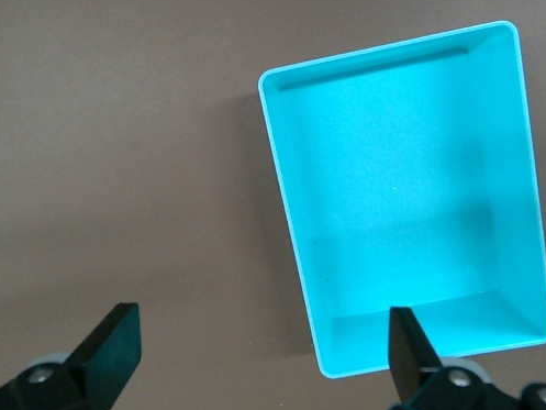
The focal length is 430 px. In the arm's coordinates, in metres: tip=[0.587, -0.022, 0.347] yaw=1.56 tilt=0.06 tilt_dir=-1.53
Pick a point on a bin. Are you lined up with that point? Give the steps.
Bin: at (403, 194)
Spot straight below the gripper: (300, 176)
Offset right in the image ~ 0.122 m
Offset up in the image ~ -0.022 m
Image right, in the arm's axes = (cos(yaw), sin(yaw)) = (cos(1.56), sin(1.56)) = (0.011, 1.000)
Image up, in the arm's axes = (-sin(yaw), cos(yaw)) = (-1.000, 0.011)
Move = offset right * image right + offset up * image up = 0.122 * (0.011, 1.000) + (-0.022) * (-1.000, 0.011) = (0.023, 0.122) m
Target = tip + move = (0.587, -0.022) + (0.023, 0.122) = (0.610, 0.100) m
Length of the move = sqrt(0.023**2 + 0.122**2) = 0.124 m
Lined up (within 0.02 m)? 0.124 >= 0.02, so no
